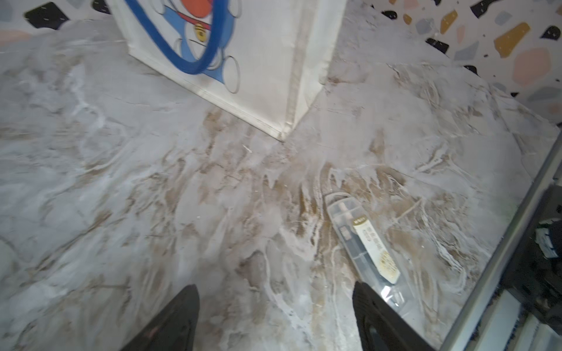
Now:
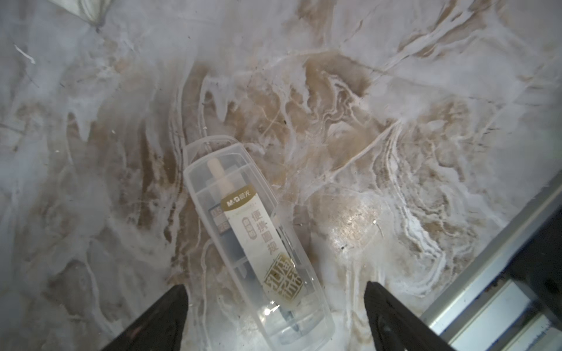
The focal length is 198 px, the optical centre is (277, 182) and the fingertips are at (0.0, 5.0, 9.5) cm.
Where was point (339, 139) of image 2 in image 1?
[397, 202]
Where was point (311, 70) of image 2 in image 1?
[378, 172]
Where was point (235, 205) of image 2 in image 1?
[359, 223]
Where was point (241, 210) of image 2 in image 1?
[362, 226]
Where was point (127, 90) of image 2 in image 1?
[293, 168]
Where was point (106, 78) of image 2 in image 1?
[284, 162]
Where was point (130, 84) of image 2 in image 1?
[295, 166]
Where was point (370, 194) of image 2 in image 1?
[417, 231]
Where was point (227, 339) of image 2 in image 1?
[349, 313]
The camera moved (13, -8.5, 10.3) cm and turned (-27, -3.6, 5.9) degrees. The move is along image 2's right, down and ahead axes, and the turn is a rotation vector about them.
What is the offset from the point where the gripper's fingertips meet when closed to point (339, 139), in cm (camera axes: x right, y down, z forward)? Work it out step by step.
Same point in image 1: (397, 202)
Lens distortion: small
Without the rotation = (397, 202) rotated by (27, 3.6, -5.9) degrees = (423, 88)
Shift in x = 423 - 339 = 84 px
Pixels from centre = 423 - 277 = 146 px
Depth = (focal length * move right - pixels from centre * move ahead) / shift = (198 * 13 - 146 * 10.3) / 84 = (2574 - 1503.8) / 84 = 1070.2 / 84 = 12.7 cm
Right of the camera ≈ 4.0 cm
Down from the camera ≈ -2.6 cm
Offset = (right, down, depth) - fingertips = (4.0, -2.6, 12.7) - (0.0, 5.0, 9.5) = (4.0, -7.6, 3.2) cm
Between the fingers? no
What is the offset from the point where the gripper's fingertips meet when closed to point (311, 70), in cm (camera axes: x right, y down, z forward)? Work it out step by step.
Same point in image 1: (378, 172)
Lens distortion: small
Without the rotation = (378, 172) rotated by (27, 3.6, -5.9) degrees = (406, 51)
Shift in x = 406 - 311 = 95 px
Pixels from centre = 406 - 277 = 129 px
Depth = (focal length * move right - pixels from centre * move ahead) / shift = (198 * 13 - 129 * 10.3) / 95 = (2574 - 1328.7) / 95 = 1245.3 / 95 = 13.1 cm
Right of the camera ≈ 2.2 cm
Down from the camera ≈ -6.9 cm
Offset = (right, down, depth) - fingertips = (2.2, -6.9, 13.1) - (0.0, 5.0, 9.5) = (2.2, -11.9, 3.6) cm
Between the fingers? no
